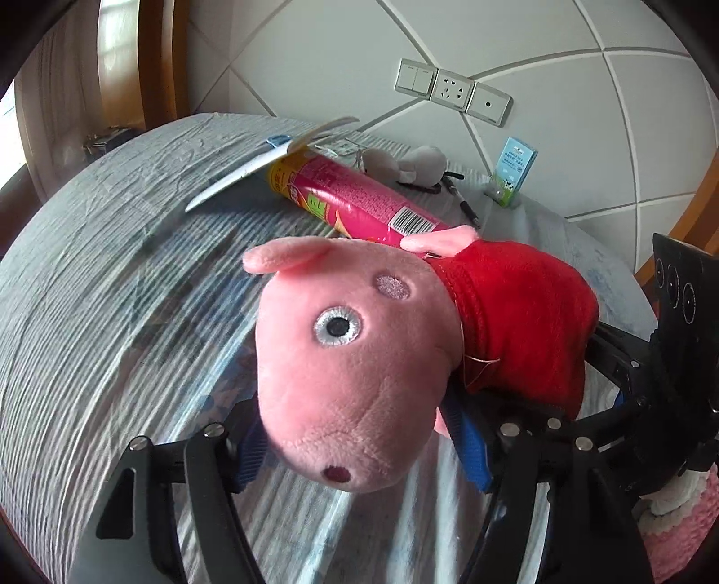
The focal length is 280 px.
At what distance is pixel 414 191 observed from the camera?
37.9 cm

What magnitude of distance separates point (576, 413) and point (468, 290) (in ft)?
0.284

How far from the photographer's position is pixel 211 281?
0.769ft

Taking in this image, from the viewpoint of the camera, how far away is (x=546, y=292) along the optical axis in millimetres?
106

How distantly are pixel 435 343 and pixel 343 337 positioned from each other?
3.2cm

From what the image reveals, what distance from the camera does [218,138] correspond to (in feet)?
1.383

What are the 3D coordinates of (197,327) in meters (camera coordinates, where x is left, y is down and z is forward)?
(0.138, 0.020, 0.206)

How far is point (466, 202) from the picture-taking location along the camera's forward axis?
14.64 inches

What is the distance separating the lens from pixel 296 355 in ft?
0.281

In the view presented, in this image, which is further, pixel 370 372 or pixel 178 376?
pixel 178 376

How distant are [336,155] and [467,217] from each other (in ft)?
0.770

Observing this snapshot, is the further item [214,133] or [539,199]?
[539,199]

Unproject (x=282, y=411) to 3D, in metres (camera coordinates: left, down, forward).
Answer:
(0.023, 0.033, 0.078)

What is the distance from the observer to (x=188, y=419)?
16.3 cm

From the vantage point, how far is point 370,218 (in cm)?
23.8

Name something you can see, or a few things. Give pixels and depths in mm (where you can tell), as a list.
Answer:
- grey striped bed sheet (113, 315)
- grey plush (405, 163): 351 mm
- pink pig plush toy (351, 359): 82 mm
- pen (468, 208): 366 mm
- white book (241, 174): 220 mm
- pink chip can (355, 201): 242 mm

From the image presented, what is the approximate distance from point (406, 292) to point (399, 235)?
0.143 metres
